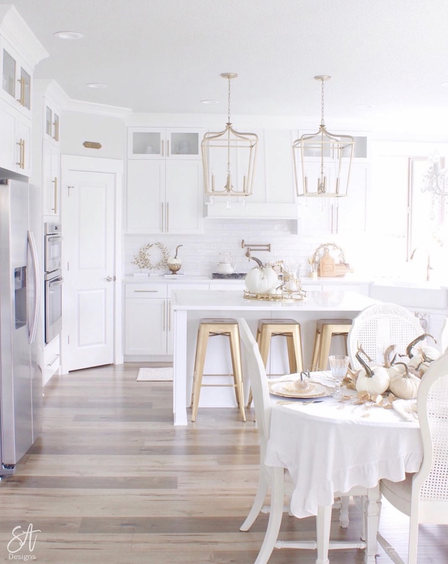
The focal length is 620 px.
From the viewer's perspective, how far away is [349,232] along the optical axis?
22.7ft

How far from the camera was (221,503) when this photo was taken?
315 cm

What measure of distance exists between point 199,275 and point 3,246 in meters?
3.73

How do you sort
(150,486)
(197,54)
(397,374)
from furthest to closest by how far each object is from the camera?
(197,54), (150,486), (397,374)

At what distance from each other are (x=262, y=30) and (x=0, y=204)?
195cm

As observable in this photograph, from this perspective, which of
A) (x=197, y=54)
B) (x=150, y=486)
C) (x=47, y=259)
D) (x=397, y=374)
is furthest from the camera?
(x=47, y=259)

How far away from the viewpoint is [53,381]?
5695mm

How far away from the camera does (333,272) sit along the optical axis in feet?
22.8

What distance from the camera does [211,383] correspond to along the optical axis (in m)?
4.78

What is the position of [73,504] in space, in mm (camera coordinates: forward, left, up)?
(3111, 763, -1124)

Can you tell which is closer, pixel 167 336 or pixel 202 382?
pixel 202 382

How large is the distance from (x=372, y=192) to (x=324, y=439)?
5.13 m

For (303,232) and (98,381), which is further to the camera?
(303,232)

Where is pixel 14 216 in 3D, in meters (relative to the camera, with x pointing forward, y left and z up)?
(3.50, 1.19, 0.37)

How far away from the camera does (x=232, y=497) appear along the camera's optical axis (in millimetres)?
3225

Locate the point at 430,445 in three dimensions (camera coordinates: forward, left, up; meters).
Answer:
(2.12, -0.71, -0.57)

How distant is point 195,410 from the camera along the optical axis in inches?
176

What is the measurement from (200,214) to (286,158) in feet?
3.68

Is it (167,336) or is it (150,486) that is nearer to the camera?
(150,486)

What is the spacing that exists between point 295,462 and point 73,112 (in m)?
4.74

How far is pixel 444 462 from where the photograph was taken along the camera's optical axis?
2.14m

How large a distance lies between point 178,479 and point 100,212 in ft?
11.4

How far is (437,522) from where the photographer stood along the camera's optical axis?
2.19m
